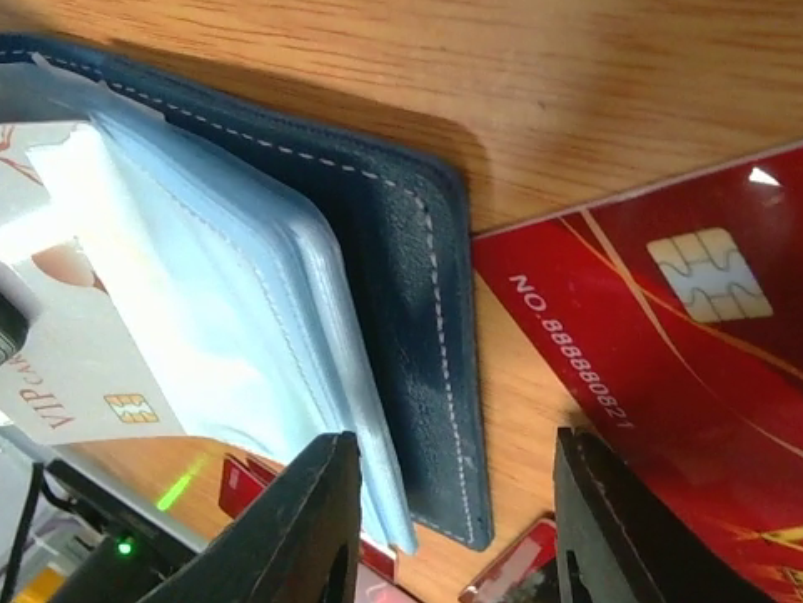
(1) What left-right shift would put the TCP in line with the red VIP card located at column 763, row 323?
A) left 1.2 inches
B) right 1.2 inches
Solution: B
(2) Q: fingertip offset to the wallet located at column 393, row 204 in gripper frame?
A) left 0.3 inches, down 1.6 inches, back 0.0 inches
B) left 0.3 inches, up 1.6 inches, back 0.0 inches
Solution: B
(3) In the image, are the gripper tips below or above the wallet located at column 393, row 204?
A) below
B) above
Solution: A
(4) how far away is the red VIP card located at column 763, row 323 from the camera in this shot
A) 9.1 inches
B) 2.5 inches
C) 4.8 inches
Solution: B
